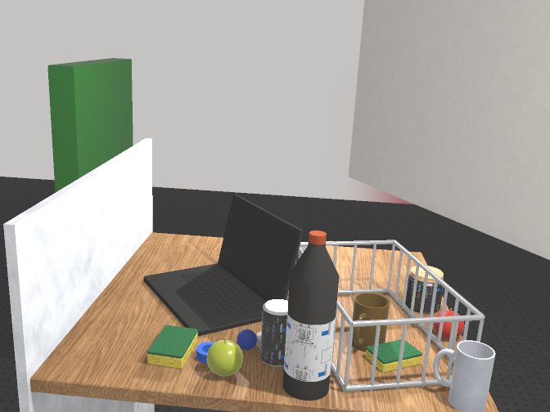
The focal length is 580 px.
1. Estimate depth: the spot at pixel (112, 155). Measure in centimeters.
280 centimetres from the camera.
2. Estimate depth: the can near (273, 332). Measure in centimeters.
114 centimetres from the camera.
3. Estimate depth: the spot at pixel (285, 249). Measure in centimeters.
137 centimetres from the camera.
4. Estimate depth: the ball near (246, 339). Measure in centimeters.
120 centimetres from the camera.
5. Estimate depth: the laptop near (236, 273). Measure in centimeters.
155 centimetres from the camera.
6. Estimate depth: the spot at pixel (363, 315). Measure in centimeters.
121 centimetres from the camera.
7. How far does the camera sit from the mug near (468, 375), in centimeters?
That's 104 centimetres.
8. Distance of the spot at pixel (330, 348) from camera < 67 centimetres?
No
